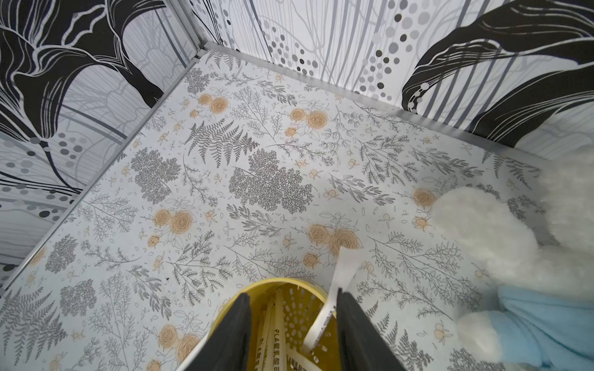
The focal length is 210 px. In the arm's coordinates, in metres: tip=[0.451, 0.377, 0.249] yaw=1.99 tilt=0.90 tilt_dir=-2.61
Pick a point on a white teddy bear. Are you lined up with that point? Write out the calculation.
White teddy bear: pixel (539, 331)
Going straight down, the gripper lands at: (315, 292)
Offset right in the picture: about 0.226 m
Offset up in the picture: about -0.028 m
Picture right, in the arm's axes = (cos(yaw), sin(yaw)) = (cos(1.99), sin(1.99)) = (-0.407, 0.913)
Picture up, in the arm's axes = (-sin(yaw), cos(yaw)) = (-0.913, -0.407)
Move = offset right * picture right + offset up * picture up = 0.226 * (-0.407, 0.913) + (-0.028) * (-0.913, -0.407) = (-0.066, 0.218) m
New position = tip + move = (0.451, 0.377) + (-0.066, 0.218) = (0.385, 0.595) m
Length of the move = sqrt((-0.066)^2 + 0.218^2) = 0.228 m
Lined up (within 0.02 m)? 0.228 >= 0.02, so no
